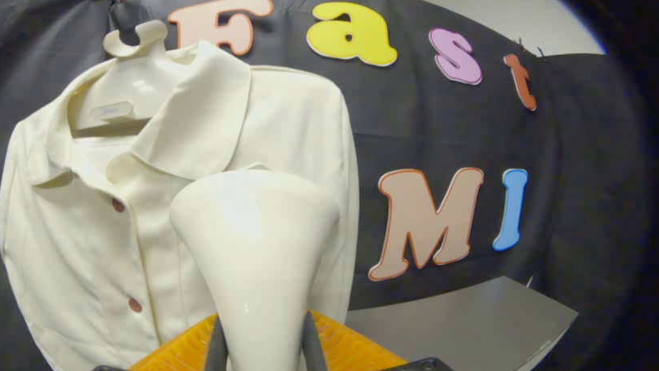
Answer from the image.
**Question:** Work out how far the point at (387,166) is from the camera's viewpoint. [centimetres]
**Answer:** 58.5 cm or so.

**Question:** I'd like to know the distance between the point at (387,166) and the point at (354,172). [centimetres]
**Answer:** About 38.2 cm apart.

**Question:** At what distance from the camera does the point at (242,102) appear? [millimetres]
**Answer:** 181 mm.

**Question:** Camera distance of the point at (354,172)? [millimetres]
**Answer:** The camera is 222 mm from the point at (354,172).

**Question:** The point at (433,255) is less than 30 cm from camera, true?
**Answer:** No

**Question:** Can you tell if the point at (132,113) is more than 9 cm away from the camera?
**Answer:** Yes

